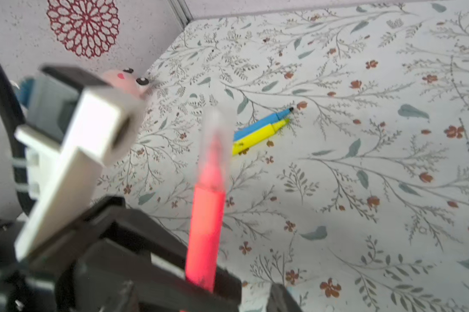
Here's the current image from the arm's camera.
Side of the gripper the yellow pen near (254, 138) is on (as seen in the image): right
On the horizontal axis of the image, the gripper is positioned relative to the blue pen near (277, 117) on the left.
